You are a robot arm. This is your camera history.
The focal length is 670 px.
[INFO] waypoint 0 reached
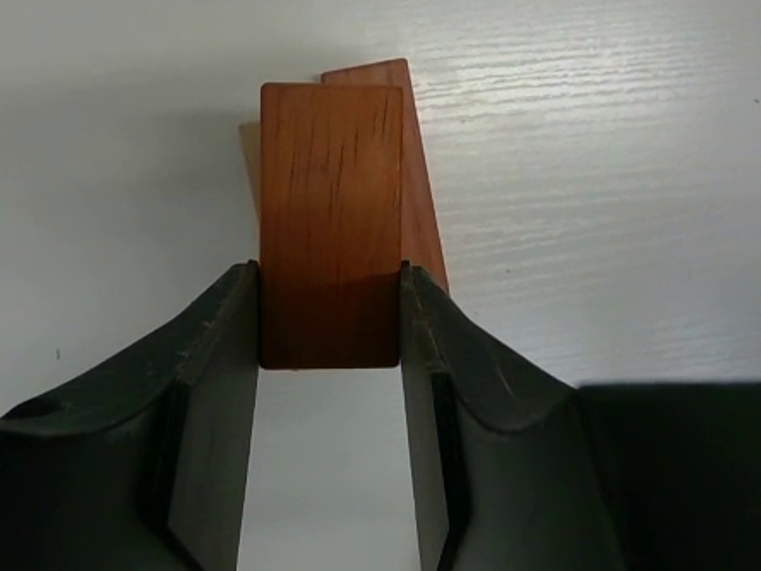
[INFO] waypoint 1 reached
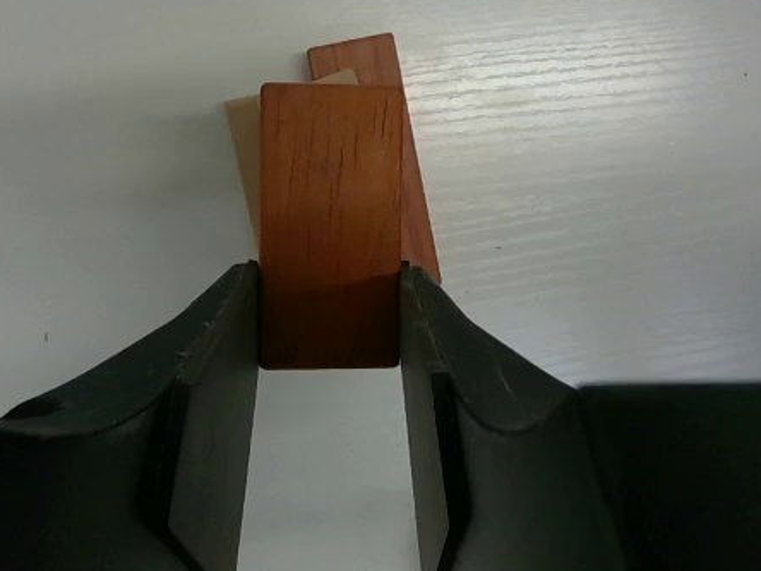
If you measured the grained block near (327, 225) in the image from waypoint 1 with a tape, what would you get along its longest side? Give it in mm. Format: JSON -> {"result_mm": 59}
